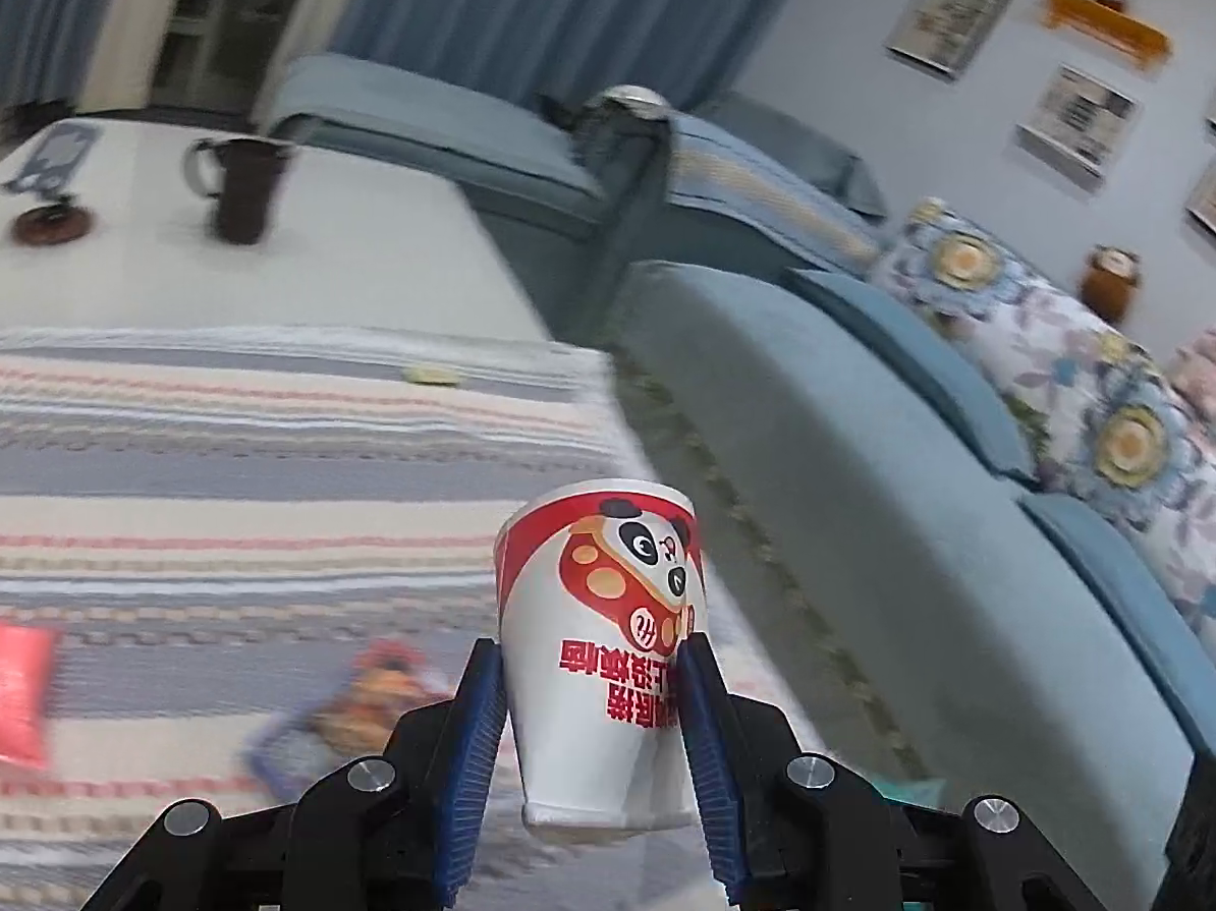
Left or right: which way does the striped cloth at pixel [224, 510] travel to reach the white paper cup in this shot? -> right
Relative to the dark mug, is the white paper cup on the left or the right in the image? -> right
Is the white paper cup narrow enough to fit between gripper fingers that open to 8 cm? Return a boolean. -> True
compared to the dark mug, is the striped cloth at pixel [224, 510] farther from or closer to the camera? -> closer
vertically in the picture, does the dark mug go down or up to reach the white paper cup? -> down
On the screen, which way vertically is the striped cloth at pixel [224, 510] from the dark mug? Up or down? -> down
